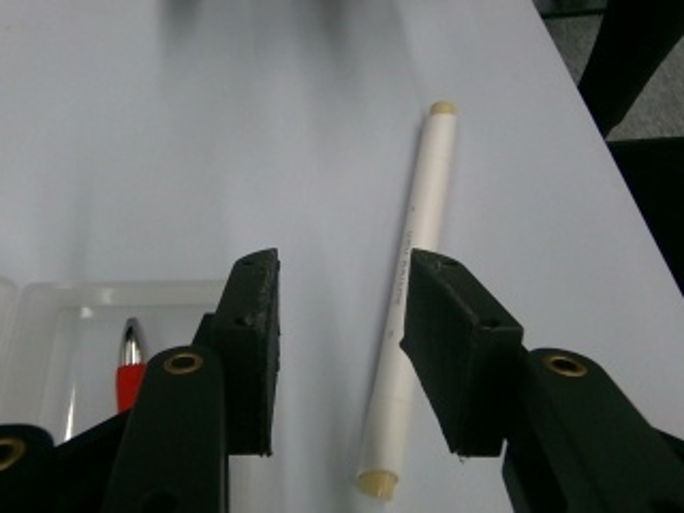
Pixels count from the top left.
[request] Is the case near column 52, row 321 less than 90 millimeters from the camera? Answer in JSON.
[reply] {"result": false}
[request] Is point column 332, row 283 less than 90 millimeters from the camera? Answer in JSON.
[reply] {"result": false}
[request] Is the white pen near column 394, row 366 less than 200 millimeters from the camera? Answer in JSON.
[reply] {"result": true}
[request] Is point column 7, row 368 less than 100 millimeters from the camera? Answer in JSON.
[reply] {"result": false}
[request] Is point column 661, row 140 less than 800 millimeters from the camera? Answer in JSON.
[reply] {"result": true}
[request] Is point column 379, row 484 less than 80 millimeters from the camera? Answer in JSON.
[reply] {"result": false}
